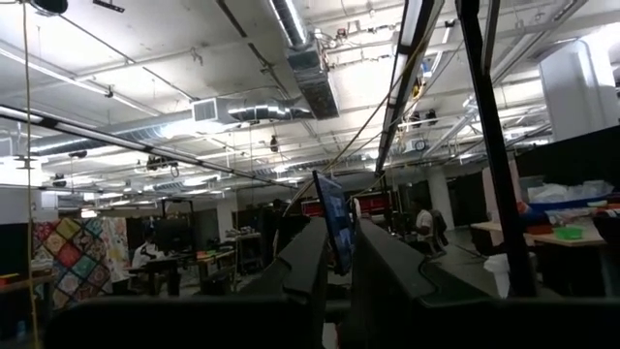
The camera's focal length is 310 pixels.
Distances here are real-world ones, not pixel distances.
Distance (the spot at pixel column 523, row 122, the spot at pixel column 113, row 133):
5.96 m
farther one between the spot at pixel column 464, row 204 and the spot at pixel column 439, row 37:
the spot at pixel column 464, row 204
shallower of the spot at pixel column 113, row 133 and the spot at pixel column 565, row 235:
the spot at pixel column 565, row 235
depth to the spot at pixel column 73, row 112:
3.93 m
